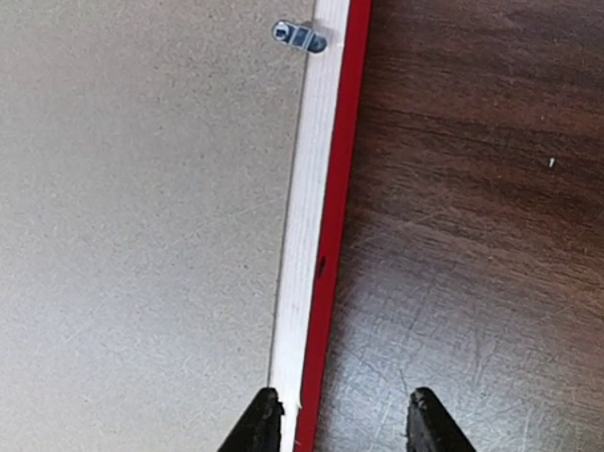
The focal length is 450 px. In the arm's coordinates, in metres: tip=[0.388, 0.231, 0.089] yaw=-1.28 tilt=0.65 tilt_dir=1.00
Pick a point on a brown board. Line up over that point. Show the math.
Brown board: pixel (105, 108)
Going straight down, the gripper lands at: (432, 326)
Offset right in the image ≈ -0.163 m
Offset up in the image ≈ 0.099 m
Image right, in the arm's axes = (cos(yaw), sin(yaw)) = (cos(-1.28), sin(-1.28)) = (0.287, -0.958)
Image up, in the arm's axes = (-sin(yaw), cos(yaw)) = (0.958, 0.287)
Move = offset right × image right + offset up × image up = -0.163 × (0.287, -0.958) + 0.099 × (0.958, 0.287) = (0.048, 0.185) m
Goal = tip + move = (0.388, 0.231) + (0.048, 0.185) = (0.436, 0.416) m
Distance to move = √(0.048² + 0.185²) = 0.191 m
Already lined up (within 0.02 m)? 0.191 ≥ 0.02, so no
